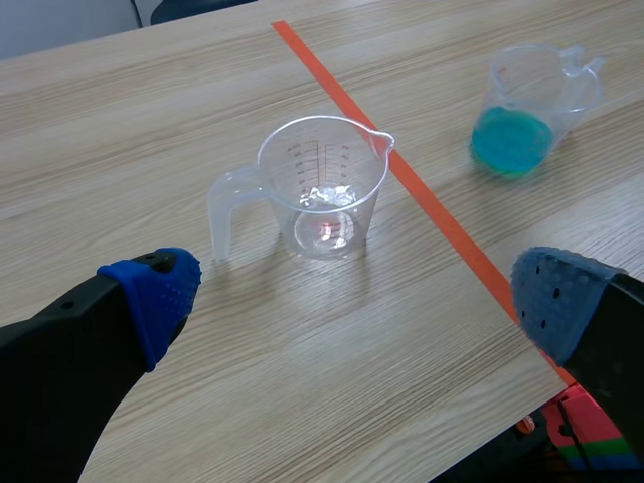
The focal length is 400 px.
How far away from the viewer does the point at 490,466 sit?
26.7 centimetres

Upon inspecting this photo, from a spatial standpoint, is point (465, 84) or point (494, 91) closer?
point (494, 91)

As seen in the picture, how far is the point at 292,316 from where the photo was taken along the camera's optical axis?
1.016 ft

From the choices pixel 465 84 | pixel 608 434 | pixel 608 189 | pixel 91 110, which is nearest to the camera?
pixel 608 434

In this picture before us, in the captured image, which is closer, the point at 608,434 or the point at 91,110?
the point at 608,434

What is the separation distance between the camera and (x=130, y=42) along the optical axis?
0.494 meters

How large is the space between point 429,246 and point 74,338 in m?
0.309

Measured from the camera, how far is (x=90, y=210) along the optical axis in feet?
1.167

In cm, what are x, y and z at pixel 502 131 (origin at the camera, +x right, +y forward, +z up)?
(17.1, 38.1, 11.4)

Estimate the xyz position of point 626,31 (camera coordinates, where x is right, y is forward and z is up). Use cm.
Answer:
(41.3, 54.0, 29.9)

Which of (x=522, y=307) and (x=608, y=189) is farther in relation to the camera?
(x=608, y=189)

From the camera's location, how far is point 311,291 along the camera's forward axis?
0.322 m

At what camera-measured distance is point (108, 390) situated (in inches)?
3.27

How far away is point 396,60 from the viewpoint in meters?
0.493

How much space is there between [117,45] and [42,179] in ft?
0.730

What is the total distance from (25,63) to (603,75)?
0.702 meters

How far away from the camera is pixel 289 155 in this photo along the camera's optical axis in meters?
0.317

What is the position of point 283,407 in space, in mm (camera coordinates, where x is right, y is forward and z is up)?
(-30, 274, -110)

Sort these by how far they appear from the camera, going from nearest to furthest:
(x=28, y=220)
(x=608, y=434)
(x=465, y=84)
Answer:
(x=608, y=434)
(x=28, y=220)
(x=465, y=84)

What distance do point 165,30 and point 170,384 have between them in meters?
0.458

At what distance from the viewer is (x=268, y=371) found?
0.940 feet

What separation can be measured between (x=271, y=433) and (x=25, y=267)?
0.804 feet
